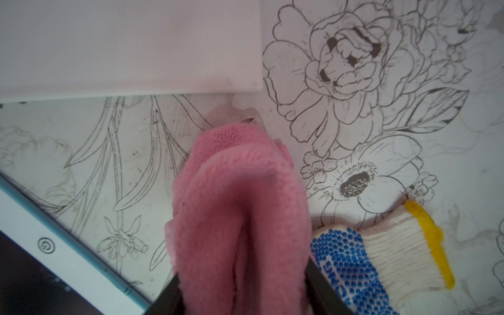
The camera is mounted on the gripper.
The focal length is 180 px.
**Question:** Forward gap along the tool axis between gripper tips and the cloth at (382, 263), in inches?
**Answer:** 0.9

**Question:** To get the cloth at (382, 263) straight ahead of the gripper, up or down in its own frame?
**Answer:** down

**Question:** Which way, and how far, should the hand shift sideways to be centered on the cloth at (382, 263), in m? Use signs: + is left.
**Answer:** -0.099

